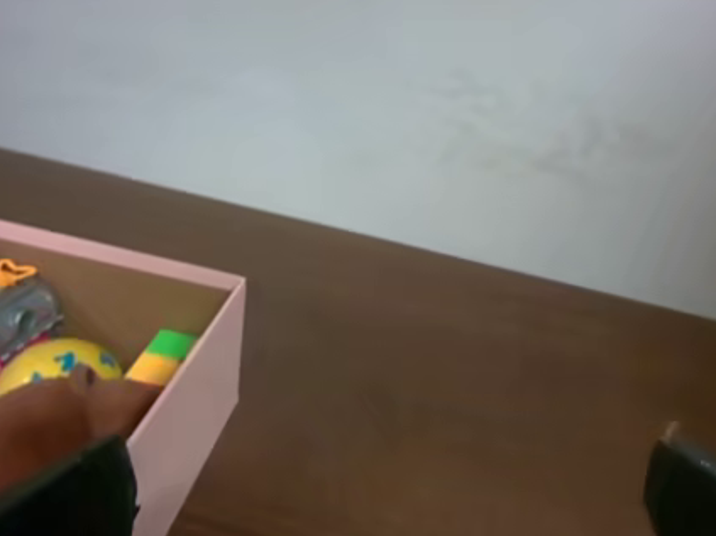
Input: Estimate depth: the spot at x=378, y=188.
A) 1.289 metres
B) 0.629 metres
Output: B
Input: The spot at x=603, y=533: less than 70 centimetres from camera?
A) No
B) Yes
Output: B
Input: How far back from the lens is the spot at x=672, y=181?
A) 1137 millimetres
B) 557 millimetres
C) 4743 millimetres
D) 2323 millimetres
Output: B
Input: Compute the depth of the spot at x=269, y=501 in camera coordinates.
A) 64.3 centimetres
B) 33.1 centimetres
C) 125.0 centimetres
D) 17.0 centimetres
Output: B
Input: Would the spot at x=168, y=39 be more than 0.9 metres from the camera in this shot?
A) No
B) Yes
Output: A
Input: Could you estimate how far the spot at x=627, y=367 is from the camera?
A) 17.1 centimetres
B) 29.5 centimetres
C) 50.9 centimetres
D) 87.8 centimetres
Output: C
